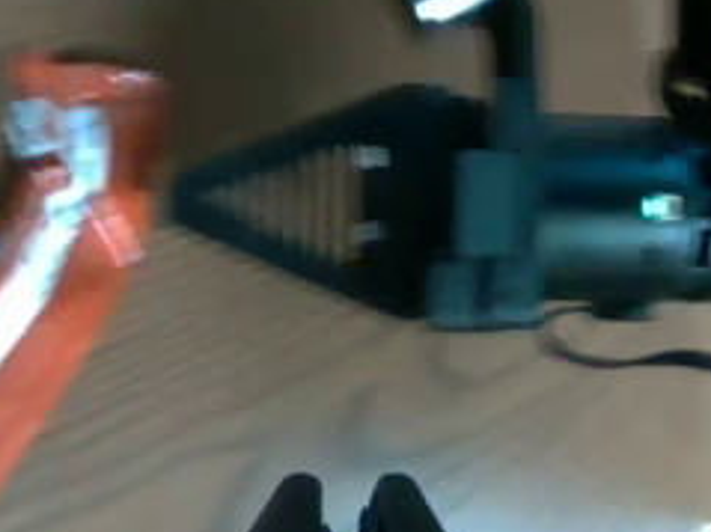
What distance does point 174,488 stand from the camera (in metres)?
0.34

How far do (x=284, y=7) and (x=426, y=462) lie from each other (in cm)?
22.3

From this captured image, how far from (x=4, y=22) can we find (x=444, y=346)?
0.910 ft

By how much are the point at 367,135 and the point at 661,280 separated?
9.1cm

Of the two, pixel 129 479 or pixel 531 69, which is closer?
pixel 531 69

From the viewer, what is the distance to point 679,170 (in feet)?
0.86

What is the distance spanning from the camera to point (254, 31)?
38.1 centimetres

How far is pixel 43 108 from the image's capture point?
0.29m

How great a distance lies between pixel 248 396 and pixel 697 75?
19.7cm

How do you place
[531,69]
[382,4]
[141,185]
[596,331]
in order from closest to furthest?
[531,69]
[141,185]
[382,4]
[596,331]

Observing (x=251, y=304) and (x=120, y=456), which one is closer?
(x=120, y=456)

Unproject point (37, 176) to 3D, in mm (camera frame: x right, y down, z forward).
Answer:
(-95, -27, 284)

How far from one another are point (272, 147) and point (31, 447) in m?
0.12

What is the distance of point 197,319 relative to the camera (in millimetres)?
350

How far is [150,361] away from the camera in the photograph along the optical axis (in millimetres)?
331

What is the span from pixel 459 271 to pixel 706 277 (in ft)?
0.25

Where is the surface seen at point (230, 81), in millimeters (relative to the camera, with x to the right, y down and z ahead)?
(-48, -71, 368)

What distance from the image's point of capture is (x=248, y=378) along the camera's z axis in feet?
1.22

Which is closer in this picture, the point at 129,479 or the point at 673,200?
the point at 673,200

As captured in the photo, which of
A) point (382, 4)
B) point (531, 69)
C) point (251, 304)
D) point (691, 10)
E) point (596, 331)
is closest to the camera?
point (531, 69)

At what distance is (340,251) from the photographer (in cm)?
26.5

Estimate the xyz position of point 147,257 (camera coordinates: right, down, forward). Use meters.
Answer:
(-0.072, -0.003, 0.333)

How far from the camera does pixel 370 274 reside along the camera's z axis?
0.26 meters
